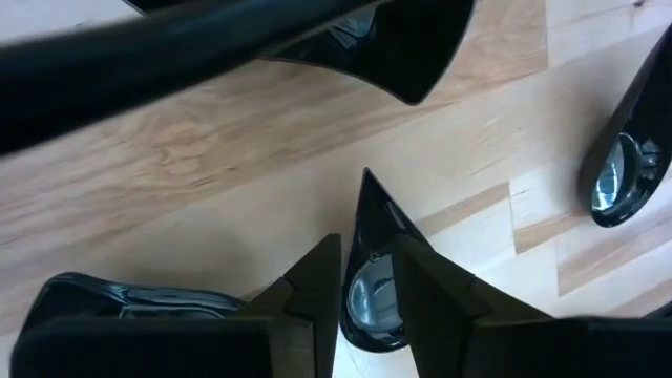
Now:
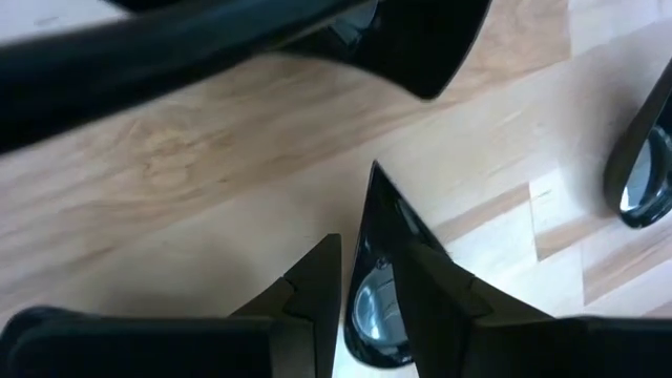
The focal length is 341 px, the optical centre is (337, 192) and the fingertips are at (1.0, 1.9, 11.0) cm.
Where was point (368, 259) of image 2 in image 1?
[362, 254]
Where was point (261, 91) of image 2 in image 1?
[268, 90]
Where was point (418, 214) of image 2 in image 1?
[405, 213]
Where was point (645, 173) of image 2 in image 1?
[618, 177]
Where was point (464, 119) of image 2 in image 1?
[450, 121]
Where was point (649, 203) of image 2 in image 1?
[619, 203]
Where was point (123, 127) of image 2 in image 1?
[143, 118]
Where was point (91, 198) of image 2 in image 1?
[112, 182]
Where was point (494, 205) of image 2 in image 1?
[476, 201]
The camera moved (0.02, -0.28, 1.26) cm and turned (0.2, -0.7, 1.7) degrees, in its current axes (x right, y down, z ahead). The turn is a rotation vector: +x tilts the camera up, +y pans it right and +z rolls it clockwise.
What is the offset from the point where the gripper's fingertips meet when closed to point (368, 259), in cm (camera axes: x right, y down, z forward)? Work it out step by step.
In image 1: (362, 254)
Lens distortion: small, but there's too little parallax to triangulate reliably
Estimated depth ≈ 13.4 cm
Right of the camera = (x − centre x) × depth ÷ focal length = (368 − 337) × 13.4 ÷ 341 = 1.2 cm
Down from the camera = (y − centre y) × depth ÷ focal length = (259 − 192) × 13.4 ÷ 341 = 2.6 cm
From the fingertips = (right, down, depth) − fingertips = (1.2, 2.6, 13.4) − (1.0, 1.9, 11.0) = (0.2, 0.7, 2.4) cm
Between the fingers? no
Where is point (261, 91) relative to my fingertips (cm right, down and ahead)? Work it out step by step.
In image 1: (268, 90)
Lens distortion: small
With the camera's turn undone = (268, 90) rotated by (-0.2, 0.7, -1.7) degrees = (269, 94)
Disparity in x = 269 − 261 = 8 px, too small to triangulate
Estimated depth ≈ 10.3 cm
Right of the camera = (x − centre x) × depth ÷ focal length = (261 − 337) × 10.3 ÷ 341 = -2.3 cm
Down from the camera = (y − centre y) × depth ÷ focal length = (91 − 192) × 10.3 ÷ 341 = -3.1 cm
From the fingertips = (right, down, depth) − fingertips = (-2.3, -3.1, 10.3) − (1.0, 1.9, 11.0) = (-3.3, -5.0, -0.7) cm
Between the fingers? no
